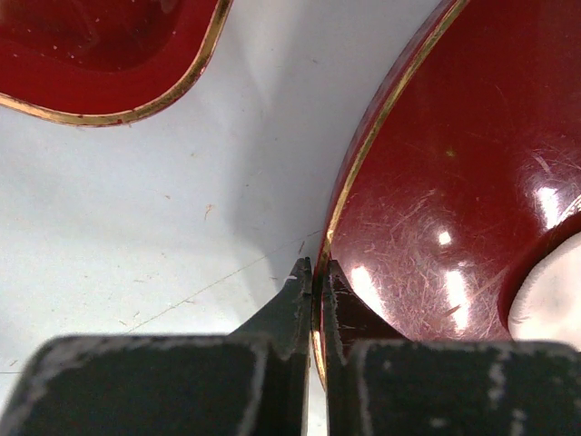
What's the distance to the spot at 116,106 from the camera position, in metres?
Its depth is about 0.095 m.
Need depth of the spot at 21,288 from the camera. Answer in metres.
Depth: 0.137 m.
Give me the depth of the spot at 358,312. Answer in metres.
I'd say 0.091 m.
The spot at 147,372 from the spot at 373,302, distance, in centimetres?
The distance is about 13.9 cm.
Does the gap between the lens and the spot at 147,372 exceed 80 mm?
no
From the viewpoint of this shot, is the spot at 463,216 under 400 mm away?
yes
